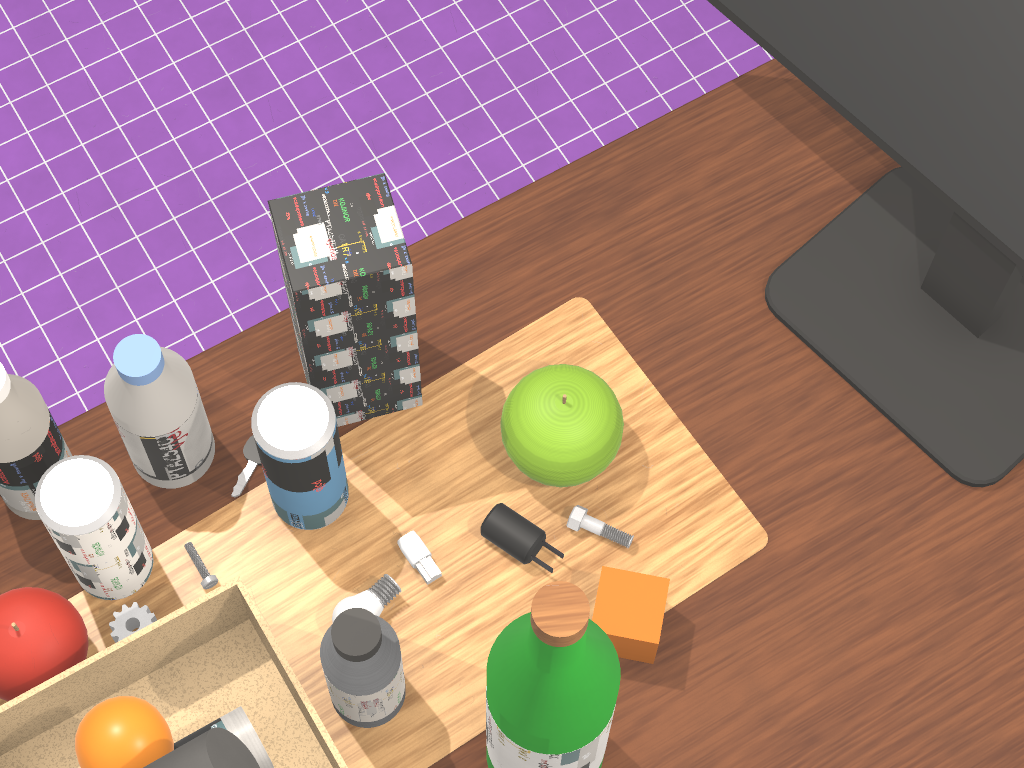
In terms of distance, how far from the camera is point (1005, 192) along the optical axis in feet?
3.972

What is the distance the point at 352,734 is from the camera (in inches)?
49.51

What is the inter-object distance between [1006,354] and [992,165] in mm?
209

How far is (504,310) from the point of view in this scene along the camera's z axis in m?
1.390

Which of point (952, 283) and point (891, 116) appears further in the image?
point (952, 283)

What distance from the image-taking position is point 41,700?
1.205 m

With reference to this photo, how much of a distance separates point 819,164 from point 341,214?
43.3 centimetres

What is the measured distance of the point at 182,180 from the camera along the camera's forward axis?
2.480 metres

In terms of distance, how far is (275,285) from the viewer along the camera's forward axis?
2.418 metres

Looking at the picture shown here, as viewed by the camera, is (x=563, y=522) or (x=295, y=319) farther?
(x=563, y=522)

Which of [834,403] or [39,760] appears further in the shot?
[834,403]

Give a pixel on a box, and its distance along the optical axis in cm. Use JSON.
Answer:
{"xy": [351, 296], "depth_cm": 118.1}

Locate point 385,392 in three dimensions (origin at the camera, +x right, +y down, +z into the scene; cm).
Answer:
(-8.7, 0.6, 132.0)

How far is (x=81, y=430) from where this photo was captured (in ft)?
4.420

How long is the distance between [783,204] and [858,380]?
6.11 inches

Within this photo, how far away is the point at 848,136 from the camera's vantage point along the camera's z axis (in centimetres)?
145.6

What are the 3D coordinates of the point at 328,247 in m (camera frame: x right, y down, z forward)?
(-0.112, -0.083, 1.169)

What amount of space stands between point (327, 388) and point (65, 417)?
44.57 inches

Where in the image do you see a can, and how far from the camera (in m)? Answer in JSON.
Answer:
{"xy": [94, 526], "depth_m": 1.176}
